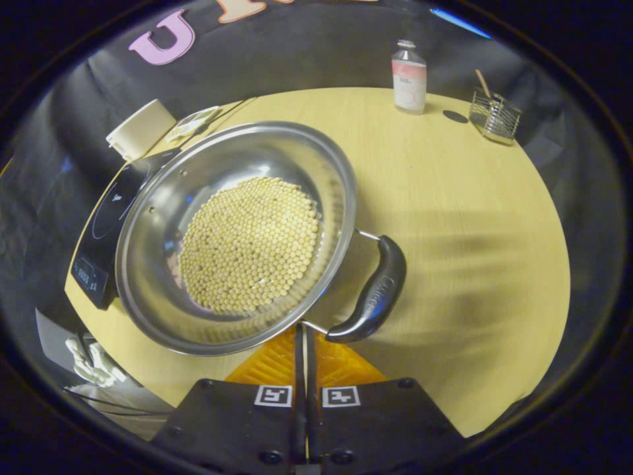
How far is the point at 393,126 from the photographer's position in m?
0.308

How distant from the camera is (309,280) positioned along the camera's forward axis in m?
0.196

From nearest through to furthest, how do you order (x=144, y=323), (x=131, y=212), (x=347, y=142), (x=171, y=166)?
(x=144, y=323)
(x=131, y=212)
(x=171, y=166)
(x=347, y=142)

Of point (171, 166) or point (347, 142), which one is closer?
point (171, 166)

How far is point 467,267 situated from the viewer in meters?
0.177

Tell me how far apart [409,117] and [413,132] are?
6.7 centimetres

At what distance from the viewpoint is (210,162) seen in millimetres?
253

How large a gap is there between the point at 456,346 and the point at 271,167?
0.313 metres

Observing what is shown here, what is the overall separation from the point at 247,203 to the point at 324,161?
11.8 cm

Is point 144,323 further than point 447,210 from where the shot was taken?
No

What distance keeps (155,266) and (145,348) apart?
154 mm

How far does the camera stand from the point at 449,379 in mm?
126

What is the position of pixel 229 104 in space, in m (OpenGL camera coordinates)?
(-0.272, 0.491, -0.513)

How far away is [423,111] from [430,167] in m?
0.205

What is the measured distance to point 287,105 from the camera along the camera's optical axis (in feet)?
1.370

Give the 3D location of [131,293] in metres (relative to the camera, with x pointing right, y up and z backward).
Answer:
(-0.212, -0.072, -0.165)

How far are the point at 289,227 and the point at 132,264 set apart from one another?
21.4 cm

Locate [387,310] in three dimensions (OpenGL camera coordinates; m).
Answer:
(0.042, -0.048, -0.113)

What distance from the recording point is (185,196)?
0.260 metres

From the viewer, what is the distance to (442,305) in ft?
0.545

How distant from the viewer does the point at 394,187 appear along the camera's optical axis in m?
0.242

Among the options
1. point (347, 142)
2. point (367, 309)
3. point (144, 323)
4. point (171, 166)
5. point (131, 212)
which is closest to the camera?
point (367, 309)

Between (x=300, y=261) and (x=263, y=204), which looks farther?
(x=263, y=204)
